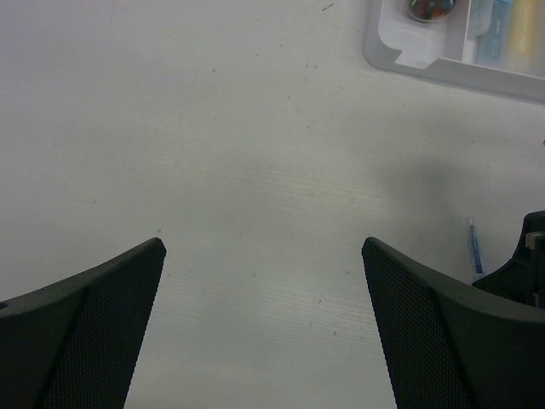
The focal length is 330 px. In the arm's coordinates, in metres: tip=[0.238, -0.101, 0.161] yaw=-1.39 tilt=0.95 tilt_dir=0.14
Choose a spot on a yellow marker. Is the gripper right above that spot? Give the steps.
Yellow marker: pixel (523, 30)
Where the gripper would land: (256, 252)
Offset right in the image ≈ 0.250 m
Offset up in the image ≈ 0.210 m
Image right, in the arm's axes = (cos(yaw), sin(yaw)) = (cos(-1.39), sin(-1.39)) = (0.180, -0.984)
Image up, in the arm's axes = (-sin(yaw), cos(yaw)) = (0.984, 0.180)
Move = offset right × image right + offset up × image up = 0.250 × (0.180, -0.984) + 0.210 × (0.984, 0.180) = (0.252, -0.208) m
Target = tip + move = (0.238, -0.101) + (0.252, -0.208) = (0.490, -0.309) m
Length of the move = √(0.252² + (-0.208)²) = 0.327 m
Lined up (within 0.02 m)? 0.327 ≥ 0.02, so no
